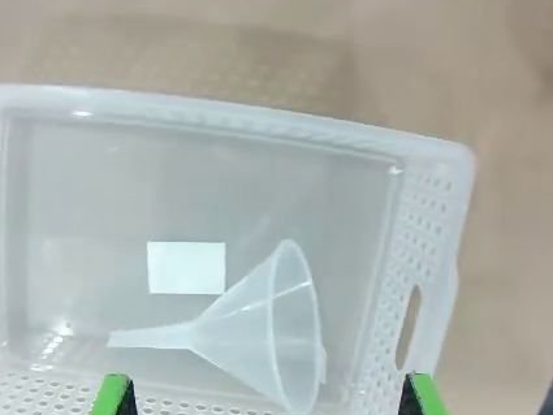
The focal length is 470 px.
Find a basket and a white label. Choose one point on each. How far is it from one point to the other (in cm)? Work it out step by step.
Basket: pixel (55, 184), depth ≈ 28.9 cm
White label: pixel (181, 267), depth ≈ 30.5 cm
Difference across the image ≈ 9.9 cm
Depth difference = 30.5 − 28.9 = 1.6 cm
Distance = √(difference across the image² + depth difference²) = √(9.9² + 1.6²) = 10.0 cm
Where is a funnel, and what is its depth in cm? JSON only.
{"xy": [259, 333], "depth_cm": 30.9}
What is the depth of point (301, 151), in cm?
28.6
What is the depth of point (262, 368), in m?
0.314
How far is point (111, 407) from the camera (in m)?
0.118
